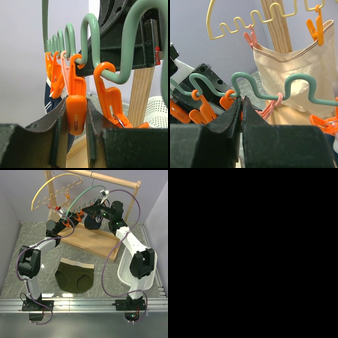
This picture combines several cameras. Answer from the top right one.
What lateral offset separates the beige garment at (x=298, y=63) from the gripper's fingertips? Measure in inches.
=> 5.1 right
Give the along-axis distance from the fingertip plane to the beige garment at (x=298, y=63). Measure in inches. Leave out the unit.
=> 7.0
